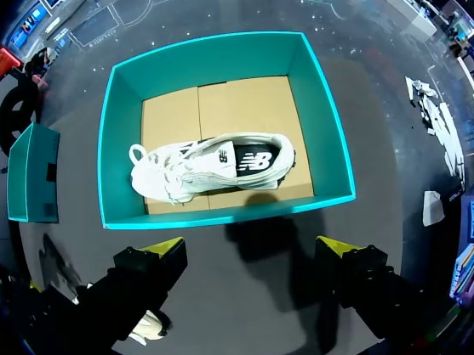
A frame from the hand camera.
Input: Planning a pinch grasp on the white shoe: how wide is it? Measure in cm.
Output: roughly 7.5 centimetres
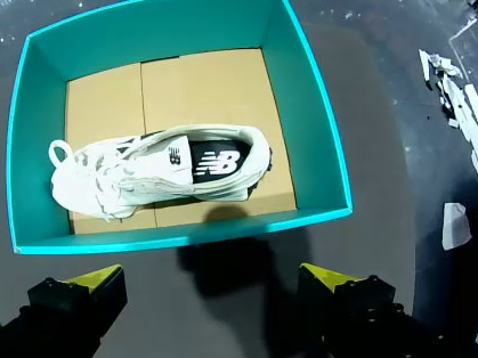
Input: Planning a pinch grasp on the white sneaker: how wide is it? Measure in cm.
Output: roughly 7.4 centimetres
